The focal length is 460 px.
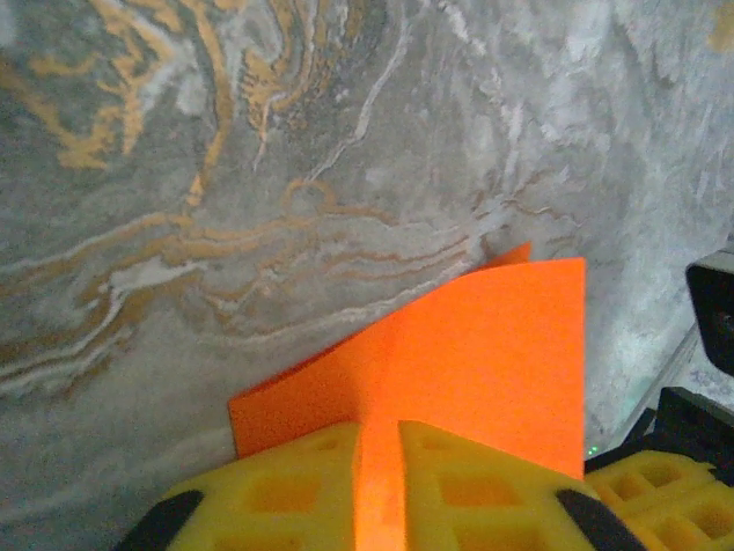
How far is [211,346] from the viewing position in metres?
0.07

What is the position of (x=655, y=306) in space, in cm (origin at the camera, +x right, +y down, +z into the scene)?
(19.8, 2.1, 30.6)

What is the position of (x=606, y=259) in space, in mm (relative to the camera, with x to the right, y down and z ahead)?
(100, -7, 188)

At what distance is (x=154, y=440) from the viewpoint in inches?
2.51

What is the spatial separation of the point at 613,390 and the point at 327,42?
30.6 centimetres

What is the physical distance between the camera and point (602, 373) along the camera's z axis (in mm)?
255

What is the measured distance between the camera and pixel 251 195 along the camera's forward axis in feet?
0.20

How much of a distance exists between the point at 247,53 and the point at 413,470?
0.06m

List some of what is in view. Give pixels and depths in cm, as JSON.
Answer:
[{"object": "paper", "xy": [481, 357], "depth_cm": 12.5}]

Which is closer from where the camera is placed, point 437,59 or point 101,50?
point 101,50

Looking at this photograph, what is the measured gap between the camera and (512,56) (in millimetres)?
95

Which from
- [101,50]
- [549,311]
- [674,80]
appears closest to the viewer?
[101,50]

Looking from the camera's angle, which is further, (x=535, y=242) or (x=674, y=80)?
(x=674, y=80)

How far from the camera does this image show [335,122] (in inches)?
2.68

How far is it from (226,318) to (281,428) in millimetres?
26

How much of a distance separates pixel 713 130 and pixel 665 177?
0.272ft

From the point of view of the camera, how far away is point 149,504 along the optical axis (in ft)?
0.22

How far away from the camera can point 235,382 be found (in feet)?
0.23
